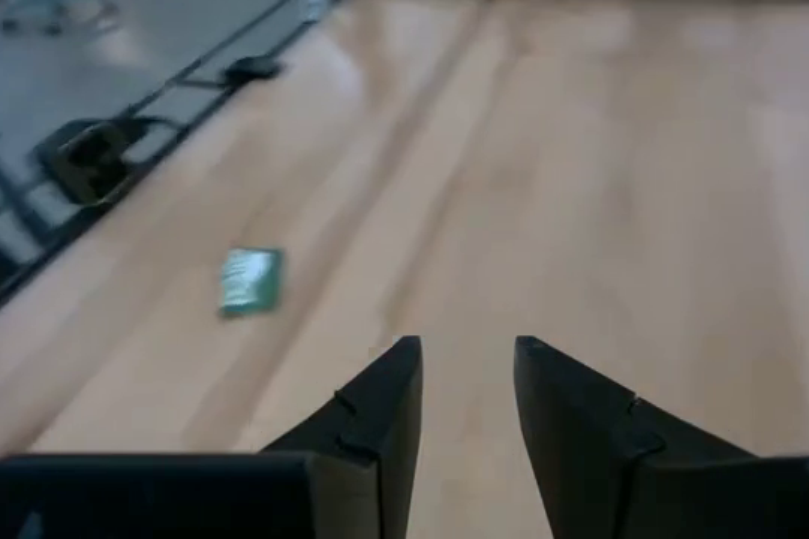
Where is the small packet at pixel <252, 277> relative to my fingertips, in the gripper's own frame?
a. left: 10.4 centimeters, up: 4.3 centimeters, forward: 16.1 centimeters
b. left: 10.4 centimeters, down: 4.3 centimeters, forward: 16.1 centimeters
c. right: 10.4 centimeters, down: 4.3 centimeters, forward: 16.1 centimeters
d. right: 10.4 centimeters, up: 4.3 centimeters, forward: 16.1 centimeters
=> b. left: 10.4 centimeters, down: 4.3 centimeters, forward: 16.1 centimeters
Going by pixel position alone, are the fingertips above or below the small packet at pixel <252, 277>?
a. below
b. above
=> a. below
